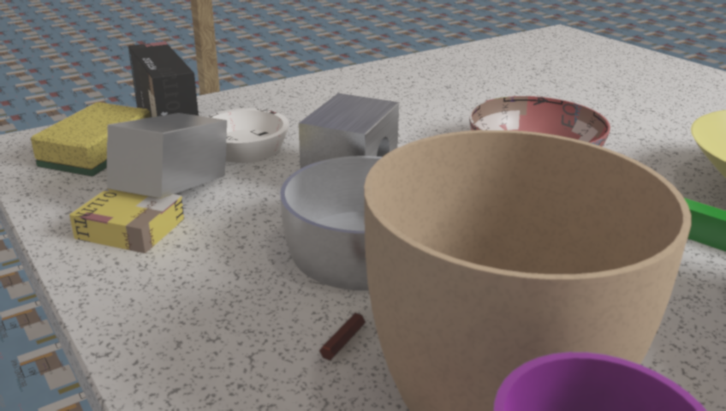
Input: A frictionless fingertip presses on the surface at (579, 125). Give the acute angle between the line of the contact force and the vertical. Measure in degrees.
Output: Approx. 60°.
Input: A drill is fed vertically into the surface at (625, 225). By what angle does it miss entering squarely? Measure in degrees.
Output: Approx. 86°.
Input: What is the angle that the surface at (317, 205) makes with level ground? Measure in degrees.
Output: Approx. 80°.
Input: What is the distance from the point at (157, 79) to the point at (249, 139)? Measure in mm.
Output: Approx. 89 millimeters.
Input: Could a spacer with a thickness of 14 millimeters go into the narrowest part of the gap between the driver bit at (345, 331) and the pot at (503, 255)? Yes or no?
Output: Yes.
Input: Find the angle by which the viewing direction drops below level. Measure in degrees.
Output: Approx. 28°.
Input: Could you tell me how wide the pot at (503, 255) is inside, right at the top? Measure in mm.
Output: Approx. 132 millimeters.
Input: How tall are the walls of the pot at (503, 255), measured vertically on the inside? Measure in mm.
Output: Approx. 104 millimeters.
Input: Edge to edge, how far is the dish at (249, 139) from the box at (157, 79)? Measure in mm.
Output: Approx. 6 millimeters.
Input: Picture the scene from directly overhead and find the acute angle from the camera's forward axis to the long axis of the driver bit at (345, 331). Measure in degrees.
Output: Approx. 30°.
